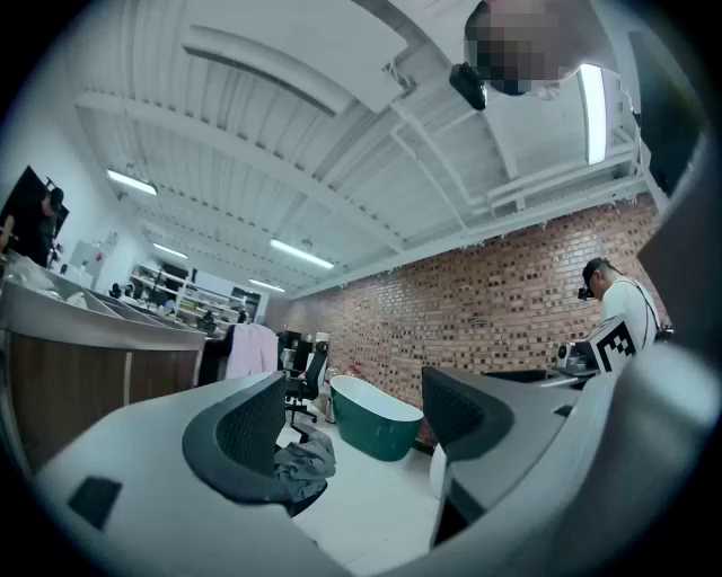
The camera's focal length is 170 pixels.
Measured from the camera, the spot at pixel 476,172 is 4.4 feet away.
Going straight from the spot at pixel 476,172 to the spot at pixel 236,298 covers 21.7 feet.
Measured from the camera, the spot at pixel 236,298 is 16.4 feet away.
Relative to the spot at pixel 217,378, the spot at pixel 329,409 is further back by 4.8 feet.
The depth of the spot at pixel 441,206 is 6.4 feet.
